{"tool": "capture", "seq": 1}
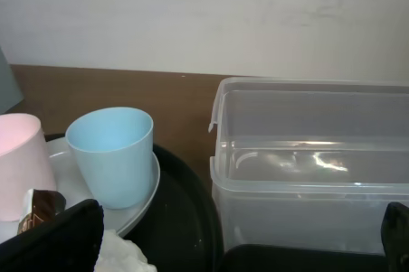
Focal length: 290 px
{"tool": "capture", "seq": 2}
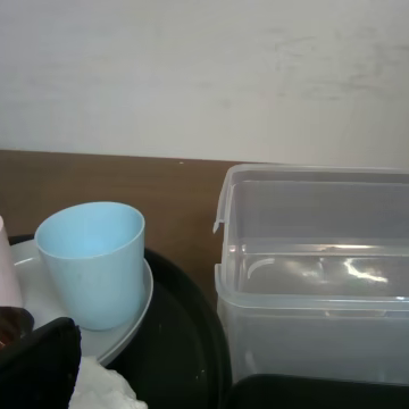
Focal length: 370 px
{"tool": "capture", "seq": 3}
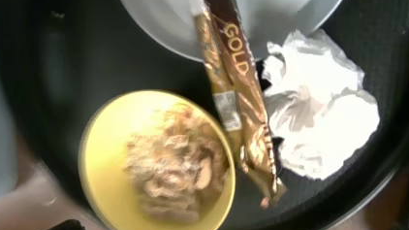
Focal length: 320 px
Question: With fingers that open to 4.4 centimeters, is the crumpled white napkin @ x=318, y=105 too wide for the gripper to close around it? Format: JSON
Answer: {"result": true}

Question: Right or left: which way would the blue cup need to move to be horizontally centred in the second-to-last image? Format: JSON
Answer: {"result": "right"}

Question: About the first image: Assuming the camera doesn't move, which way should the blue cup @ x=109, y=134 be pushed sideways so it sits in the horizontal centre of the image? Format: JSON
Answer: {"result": "right"}

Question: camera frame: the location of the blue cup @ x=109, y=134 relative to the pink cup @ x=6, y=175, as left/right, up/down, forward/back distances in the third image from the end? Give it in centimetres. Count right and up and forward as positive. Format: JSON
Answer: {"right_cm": 6.3, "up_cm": 2.9, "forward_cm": 5.5}

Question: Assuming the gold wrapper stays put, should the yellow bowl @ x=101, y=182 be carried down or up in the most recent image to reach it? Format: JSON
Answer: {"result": "up"}

